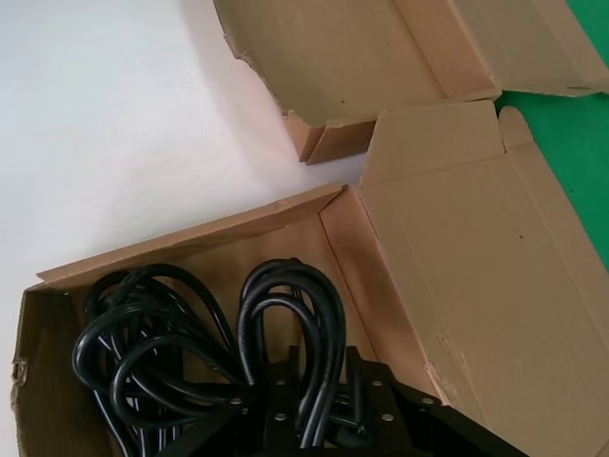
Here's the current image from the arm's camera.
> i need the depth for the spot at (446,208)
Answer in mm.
about 274 mm
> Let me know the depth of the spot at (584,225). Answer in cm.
about 34.4 cm
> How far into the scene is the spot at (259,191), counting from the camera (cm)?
about 28.6 cm
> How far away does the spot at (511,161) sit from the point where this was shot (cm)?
about 32.5 cm
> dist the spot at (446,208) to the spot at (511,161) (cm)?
about 10.3 cm
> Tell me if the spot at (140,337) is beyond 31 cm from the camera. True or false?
false
